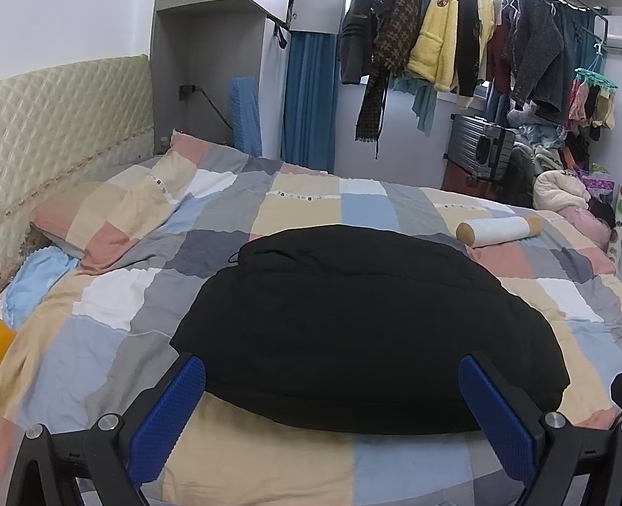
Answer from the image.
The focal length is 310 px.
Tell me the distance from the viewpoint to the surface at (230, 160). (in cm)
I'd estimate 115.4 cm.
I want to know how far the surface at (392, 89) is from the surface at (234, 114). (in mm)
Just about 1340 mm.
